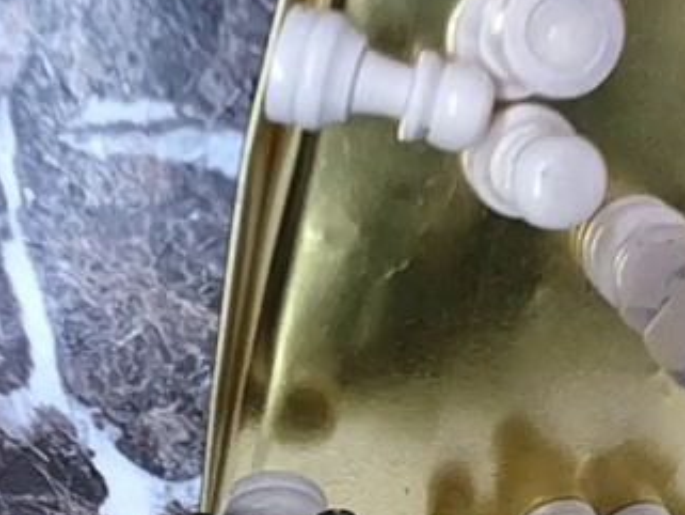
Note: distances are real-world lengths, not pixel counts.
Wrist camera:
* **dist the spot at column 598, row 381 to the spot at column 148, row 261:** 7.6cm
* **the spot at column 75, row 302 z distance from camera:** 11.5cm
* **estimated depth of the spot at column 449, row 176:** 10.5cm
* **camera range to the spot at column 323, row 86:** 8.6cm
* **distance the spot at column 75, row 302 to the spot at column 323, row 86:** 5.8cm
* **distance from camera to the spot at column 148, row 261:** 11.2cm
* **camera-to-spot at column 118, row 172 distance:** 10.8cm
